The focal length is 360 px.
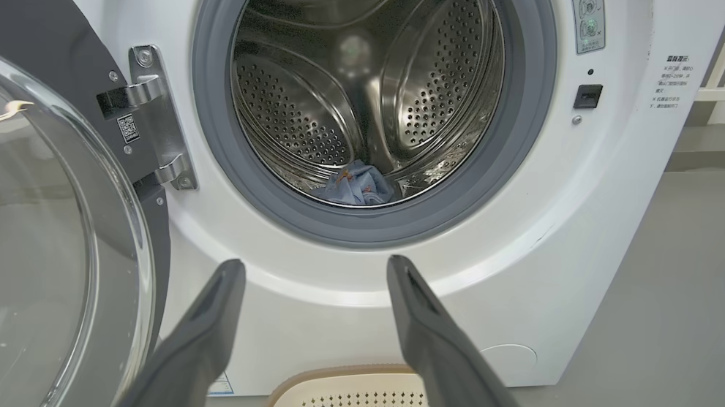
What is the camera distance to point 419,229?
39.9 cm

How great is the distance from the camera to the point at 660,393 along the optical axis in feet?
1.836

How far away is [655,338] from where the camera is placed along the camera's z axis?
25.37 inches

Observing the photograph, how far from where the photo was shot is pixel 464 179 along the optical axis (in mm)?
408

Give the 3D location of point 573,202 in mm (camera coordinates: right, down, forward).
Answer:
(211, -1, 379)

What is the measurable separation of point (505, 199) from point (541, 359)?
0.270 meters

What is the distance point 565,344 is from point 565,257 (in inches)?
6.40

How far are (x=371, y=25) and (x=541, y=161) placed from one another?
36.8 centimetres

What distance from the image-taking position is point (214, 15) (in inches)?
10.72

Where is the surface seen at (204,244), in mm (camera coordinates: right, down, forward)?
(-171, 44, 372)

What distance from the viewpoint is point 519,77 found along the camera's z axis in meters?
0.336

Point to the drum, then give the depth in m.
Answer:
[364, 89], 0.639 m

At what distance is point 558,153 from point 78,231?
16.39 inches

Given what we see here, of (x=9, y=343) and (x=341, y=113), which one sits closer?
(x=9, y=343)

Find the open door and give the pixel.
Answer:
(5, 242)

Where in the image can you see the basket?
(342, 396)

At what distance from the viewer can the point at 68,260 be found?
0.233 metres

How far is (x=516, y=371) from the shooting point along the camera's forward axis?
52.6cm

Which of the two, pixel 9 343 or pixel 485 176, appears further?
pixel 485 176

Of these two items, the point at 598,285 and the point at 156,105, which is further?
the point at 598,285
